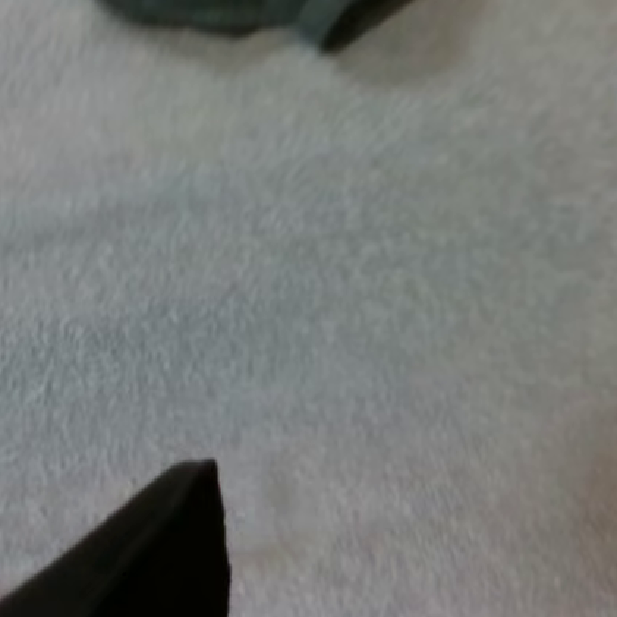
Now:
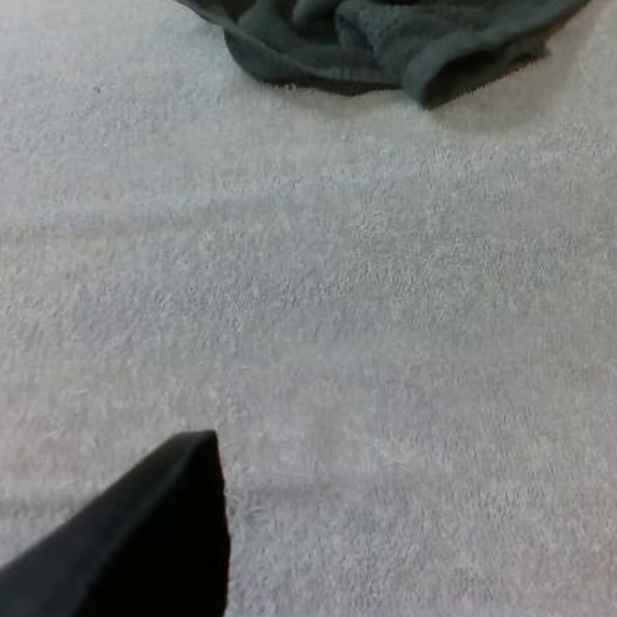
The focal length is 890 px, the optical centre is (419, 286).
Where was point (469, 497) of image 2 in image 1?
[432, 539]
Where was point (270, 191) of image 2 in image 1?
[166, 182]
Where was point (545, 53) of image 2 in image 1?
out of view
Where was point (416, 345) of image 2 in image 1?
[357, 371]
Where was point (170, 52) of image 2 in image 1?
out of view
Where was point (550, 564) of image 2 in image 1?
[515, 602]
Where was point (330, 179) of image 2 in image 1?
[232, 162]
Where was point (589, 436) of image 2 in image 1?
[541, 463]
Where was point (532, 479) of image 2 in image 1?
[490, 515]
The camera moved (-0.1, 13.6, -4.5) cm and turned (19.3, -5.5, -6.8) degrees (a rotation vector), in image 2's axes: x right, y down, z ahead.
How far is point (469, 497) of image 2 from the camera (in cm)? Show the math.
Match in image 1: (432, 539)
Lens distortion: small
With the camera's turn undone = (432, 539) rotated by (-19.3, 5.5, 6.8) degrees = (473, 920)
Disparity in y = 920 - 497 = 423 px
Pixels from centre = 920 - 286 = 634 px
Depth = (focal length * move down - pixels from centre * move ahead) / disparity = (890 * 13.6 - 634 * (-4.5)) / 423 = (12104 - (-2853)) / 423 = 14957 / 423 = 35.4 cm
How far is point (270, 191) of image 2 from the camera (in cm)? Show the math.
Match in image 1: (166, 182)
Lens distortion: small
With the camera's turn undone = (166, 182) rotated by (-19.3, 5.5, 6.8) degrees = (250, 460)
Disparity in y = 460 - 191 = 269 px
Pixels from centre = 460 - 286 = 174 px
Depth = (focal length * move down - pixels from centre * move ahead) / disparity = (890 * 13.6 - 174 * (-4.5)) / 269 = (12104 - (-783)) / 269 = 12887 / 269 = 47.9 cm
